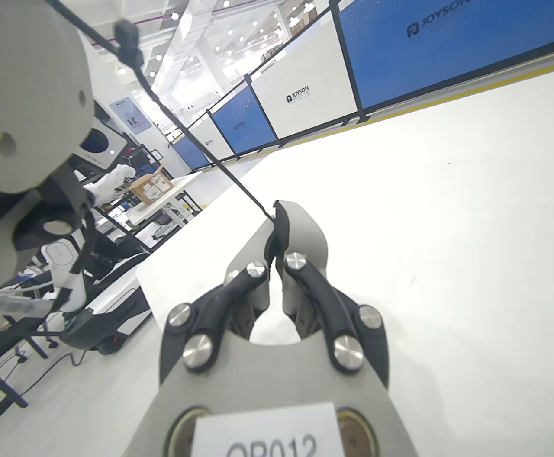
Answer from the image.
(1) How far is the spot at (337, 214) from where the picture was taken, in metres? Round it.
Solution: 0.29 metres
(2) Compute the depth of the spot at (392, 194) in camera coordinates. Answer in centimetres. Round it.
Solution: 26 centimetres
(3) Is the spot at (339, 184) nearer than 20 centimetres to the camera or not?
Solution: no
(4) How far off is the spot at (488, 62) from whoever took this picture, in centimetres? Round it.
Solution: 150 centimetres
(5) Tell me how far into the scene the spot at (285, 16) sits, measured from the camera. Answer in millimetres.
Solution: 5678 millimetres
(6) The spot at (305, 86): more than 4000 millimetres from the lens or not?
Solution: no
